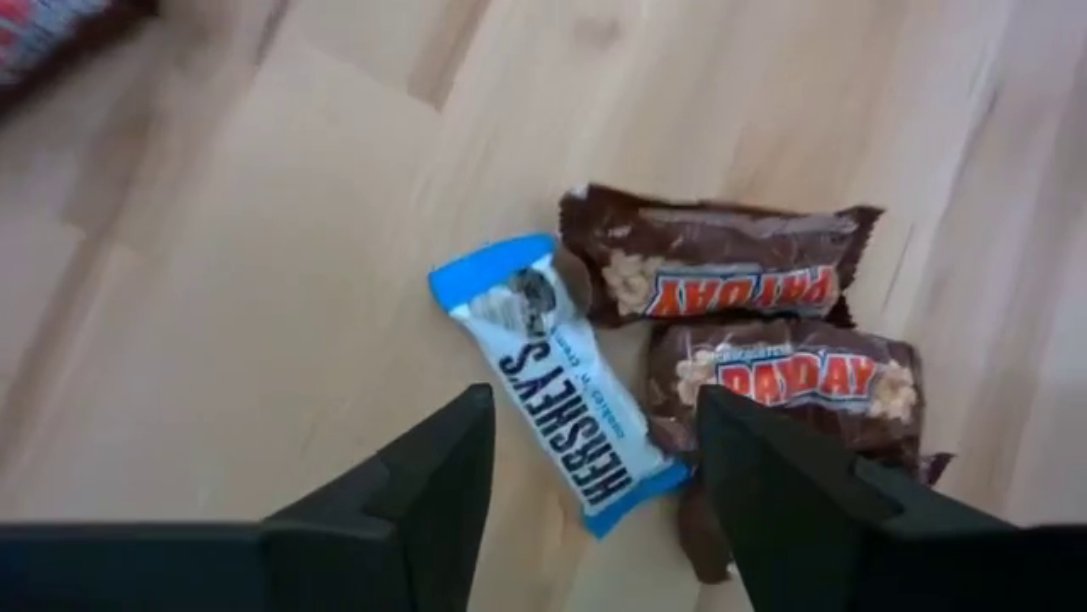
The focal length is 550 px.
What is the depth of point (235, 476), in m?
0.13
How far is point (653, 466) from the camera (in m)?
0.15
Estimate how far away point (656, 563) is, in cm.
16.8
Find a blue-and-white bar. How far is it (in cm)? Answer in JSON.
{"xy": [569, 400], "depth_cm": 14.3}
